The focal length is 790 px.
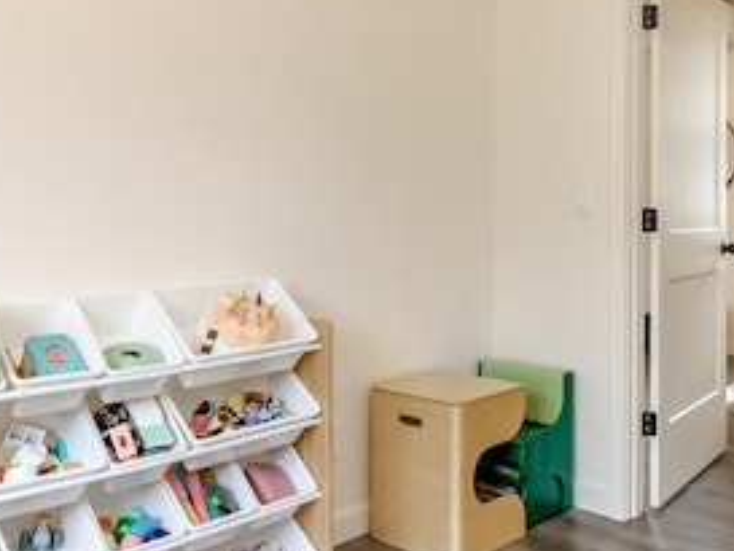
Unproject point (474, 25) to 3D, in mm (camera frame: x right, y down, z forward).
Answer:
(423, -963, 2994)

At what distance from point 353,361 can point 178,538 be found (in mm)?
887

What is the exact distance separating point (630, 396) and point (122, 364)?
164 centimetres

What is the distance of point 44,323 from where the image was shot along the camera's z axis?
209cm

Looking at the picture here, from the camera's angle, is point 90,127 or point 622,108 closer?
point 90,127

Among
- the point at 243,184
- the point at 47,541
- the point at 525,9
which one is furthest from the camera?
the point at 525,9

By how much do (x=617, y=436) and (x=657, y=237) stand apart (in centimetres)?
72

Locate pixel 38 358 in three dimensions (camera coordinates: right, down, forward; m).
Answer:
(-0.70, 0.18, 1.95)

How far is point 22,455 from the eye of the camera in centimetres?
188

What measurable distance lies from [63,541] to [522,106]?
2.03 metres

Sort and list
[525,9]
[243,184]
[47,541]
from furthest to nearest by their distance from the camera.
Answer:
[525,9]
[243,184]
[47,541]

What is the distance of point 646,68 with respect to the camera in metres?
2.67

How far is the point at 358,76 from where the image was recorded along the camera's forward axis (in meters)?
2.67

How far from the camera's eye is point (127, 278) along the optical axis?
7.36 ft

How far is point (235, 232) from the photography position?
243 centimetres

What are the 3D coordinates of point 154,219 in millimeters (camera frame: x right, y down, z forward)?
(-546, -156, 2278)

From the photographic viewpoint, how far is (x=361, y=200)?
2713 mm

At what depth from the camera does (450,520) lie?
97.1 inches

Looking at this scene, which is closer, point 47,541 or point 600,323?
point 47,541

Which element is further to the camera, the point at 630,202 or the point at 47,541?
the point at 630,202

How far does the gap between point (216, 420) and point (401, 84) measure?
4.31 feet

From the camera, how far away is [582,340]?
2.82m

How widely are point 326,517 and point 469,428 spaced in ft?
1.61
